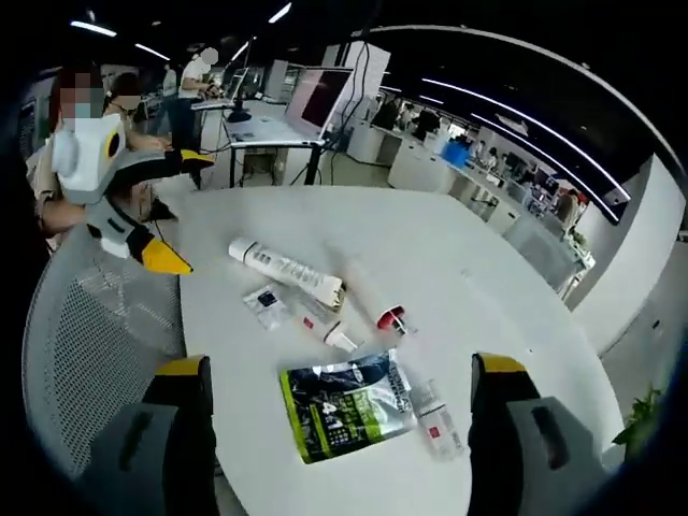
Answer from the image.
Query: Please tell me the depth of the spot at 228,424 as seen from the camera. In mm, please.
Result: 167 millimeters
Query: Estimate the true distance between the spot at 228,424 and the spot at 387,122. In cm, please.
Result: 376.2 centimeters
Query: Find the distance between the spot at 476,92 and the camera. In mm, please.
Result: 3055 millimeters
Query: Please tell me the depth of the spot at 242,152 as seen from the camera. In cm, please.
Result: 159.6 centimeters
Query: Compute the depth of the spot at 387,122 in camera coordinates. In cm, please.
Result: 302.9 centimeters
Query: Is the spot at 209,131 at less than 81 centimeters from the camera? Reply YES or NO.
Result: NO
